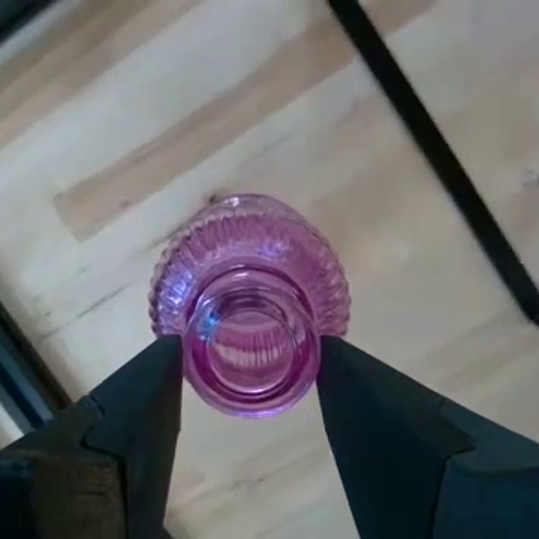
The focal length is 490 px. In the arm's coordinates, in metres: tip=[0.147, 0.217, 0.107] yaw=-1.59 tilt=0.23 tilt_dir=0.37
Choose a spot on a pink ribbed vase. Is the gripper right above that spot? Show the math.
Pink ribbed vase: at (252, 306)
Going straight down, the gripper lands at: (257, 358)
Error right in the image ≈ -0.001 m
Error up in the image ≈ 0.014 m
Image right, in the arm's axes = (cos(yaw), sin(yaw)) = (cos(-1.59), sin(-1.59)) = (-0.019, -1.000)
Image up, in the arm's axes = (-sin(yaw), cos(yaw)) = (1.000, -0.019)
Move = error right × image right + error up × image up = -0.001 × (-0.019, -1.000) + 0.014 × (1.000, -0.019) = (0.014, 0.001) m
Goal = tip + move = (0.147, 0.217) + (0.014, 0.001) = (0.161, 0.218) m
Distance to move = √(0.014² + 0.001²) = 0.014 m
Lined up (within 0.02 m)? 0.014 < 0.02, so yes
